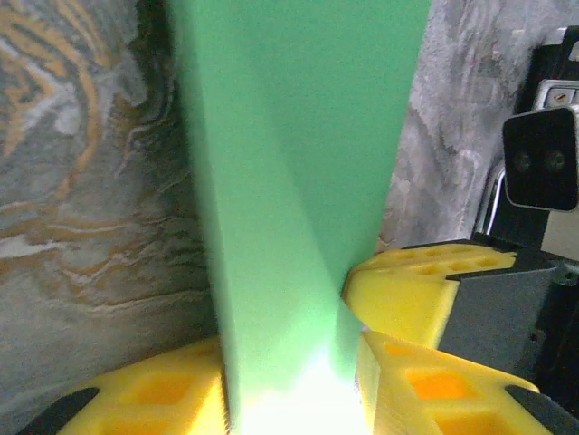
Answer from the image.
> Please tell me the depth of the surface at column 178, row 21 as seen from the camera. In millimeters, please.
65
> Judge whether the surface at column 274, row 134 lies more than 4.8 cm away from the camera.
Yes
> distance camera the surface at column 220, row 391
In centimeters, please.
7.1
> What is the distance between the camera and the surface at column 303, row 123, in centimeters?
9.6
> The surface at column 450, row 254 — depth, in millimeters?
148
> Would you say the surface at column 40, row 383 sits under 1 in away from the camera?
No
